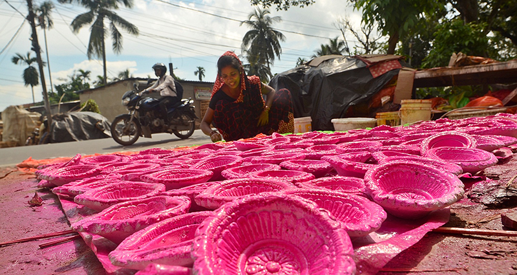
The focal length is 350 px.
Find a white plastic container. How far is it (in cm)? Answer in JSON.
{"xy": [353, 123], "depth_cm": 316.1}
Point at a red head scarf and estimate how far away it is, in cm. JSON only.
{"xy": [221, 83], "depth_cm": 262.7}
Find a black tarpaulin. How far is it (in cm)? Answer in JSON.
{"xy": [333, 86], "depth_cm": 416.0}
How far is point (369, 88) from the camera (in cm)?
402.4
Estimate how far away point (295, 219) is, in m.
0.841
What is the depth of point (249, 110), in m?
2.710
